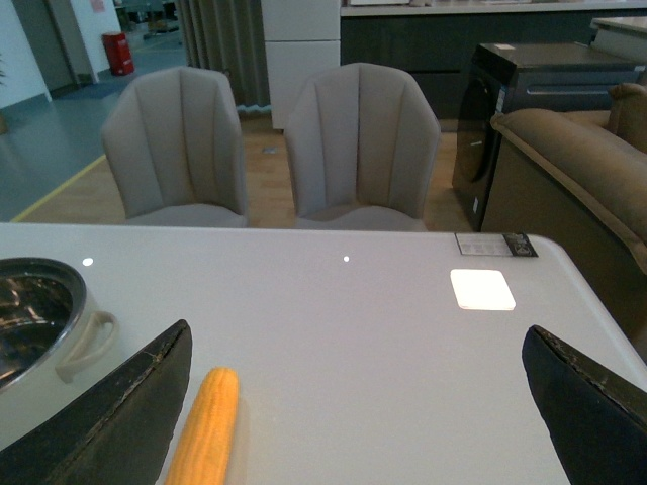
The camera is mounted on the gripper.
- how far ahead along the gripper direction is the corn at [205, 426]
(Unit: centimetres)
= 17.2
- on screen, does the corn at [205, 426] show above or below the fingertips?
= below
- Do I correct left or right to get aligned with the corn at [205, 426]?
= left
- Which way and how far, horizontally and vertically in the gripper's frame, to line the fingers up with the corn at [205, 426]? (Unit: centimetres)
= 12.3 to the left, then 27.4 down
